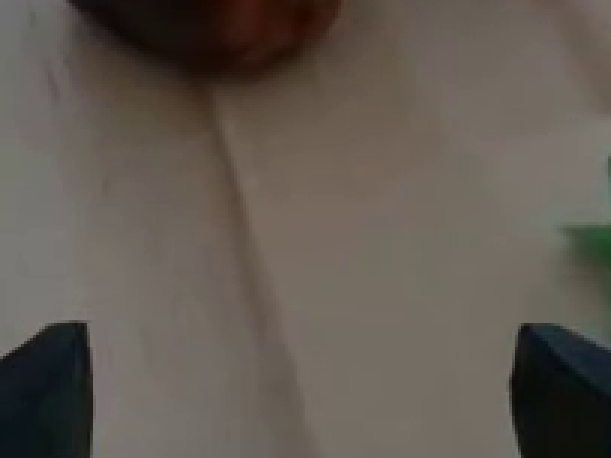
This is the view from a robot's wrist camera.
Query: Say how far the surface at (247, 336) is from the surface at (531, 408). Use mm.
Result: about 67 mm
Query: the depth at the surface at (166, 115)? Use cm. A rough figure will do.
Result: about 20 cm
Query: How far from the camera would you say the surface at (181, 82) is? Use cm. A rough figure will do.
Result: about 20 cm
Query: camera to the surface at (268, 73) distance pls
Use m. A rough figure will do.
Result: about 0.20 m
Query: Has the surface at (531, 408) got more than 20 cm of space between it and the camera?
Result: no
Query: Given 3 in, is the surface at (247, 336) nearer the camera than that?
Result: no
